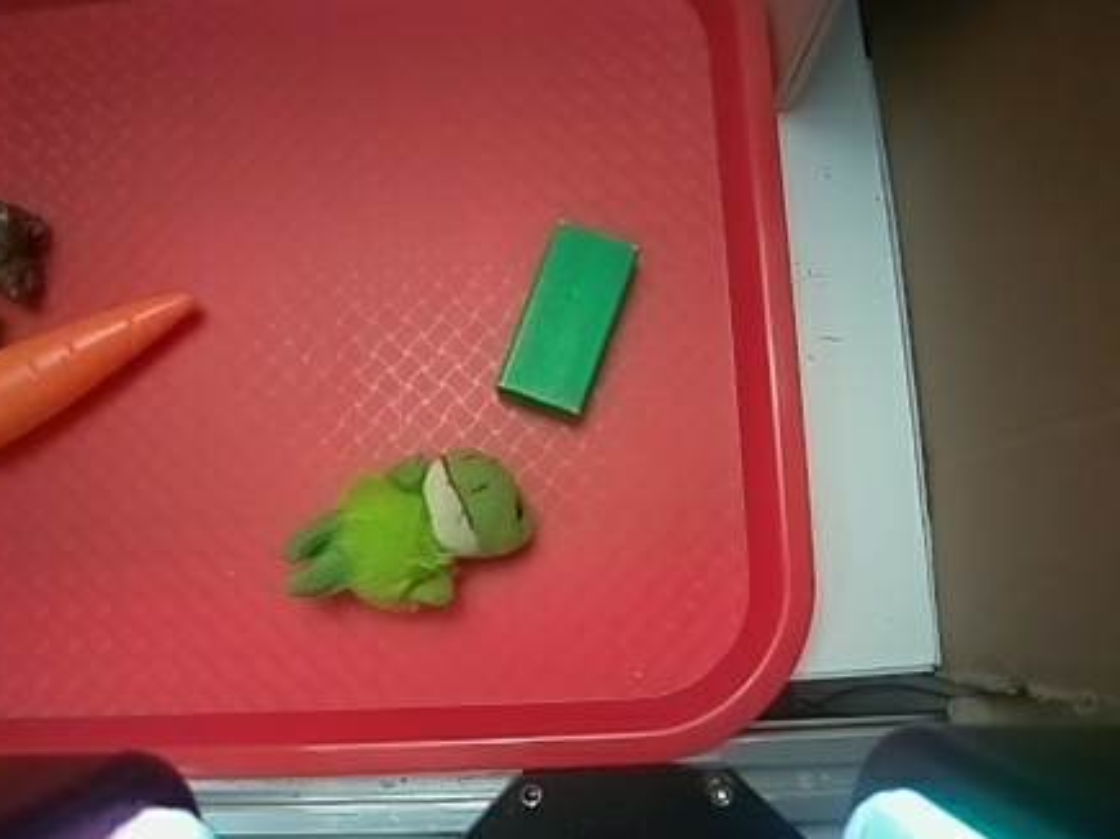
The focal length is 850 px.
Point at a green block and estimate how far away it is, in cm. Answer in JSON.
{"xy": [572, 320], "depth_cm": 28.6}
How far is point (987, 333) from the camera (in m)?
0.249
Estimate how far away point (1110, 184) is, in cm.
19.4
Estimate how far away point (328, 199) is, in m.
0.304
